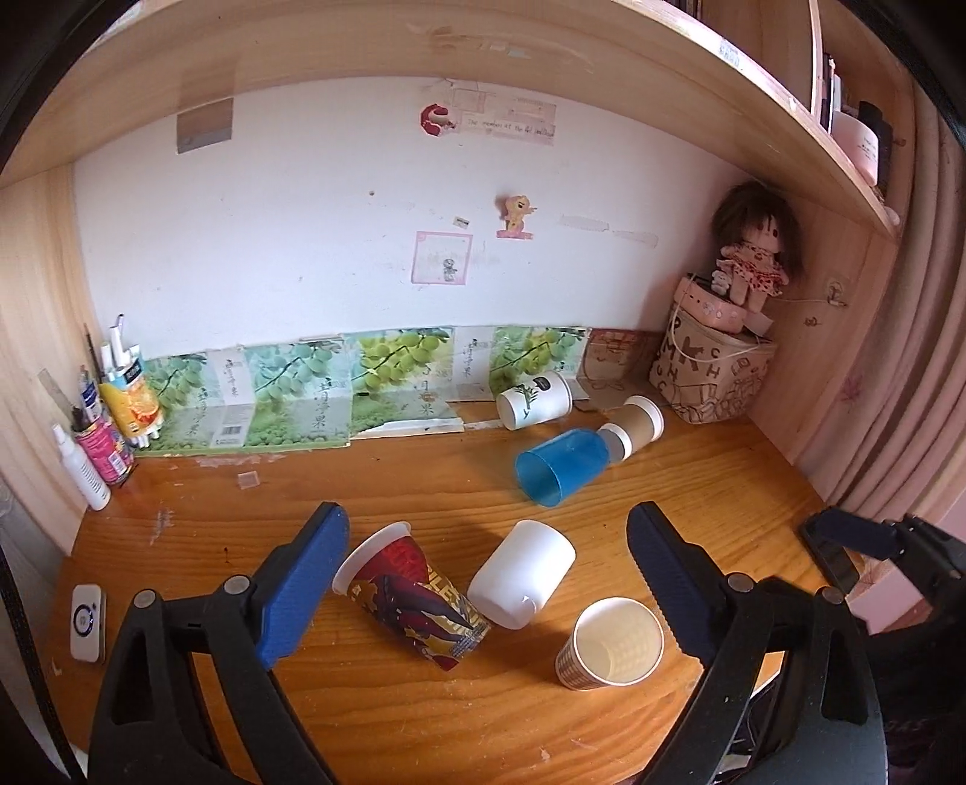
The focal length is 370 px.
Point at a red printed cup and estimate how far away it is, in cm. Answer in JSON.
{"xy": [411, 595], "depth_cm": 24.1}
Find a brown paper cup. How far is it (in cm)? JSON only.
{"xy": [634, 426], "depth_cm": 45.3}
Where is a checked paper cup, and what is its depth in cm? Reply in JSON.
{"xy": [610, 645], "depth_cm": 25.9}
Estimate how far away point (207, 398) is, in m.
0.46
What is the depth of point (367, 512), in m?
0.37
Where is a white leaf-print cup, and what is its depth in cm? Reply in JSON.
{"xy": [535, 400], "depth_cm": 48.0}
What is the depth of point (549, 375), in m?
0.51
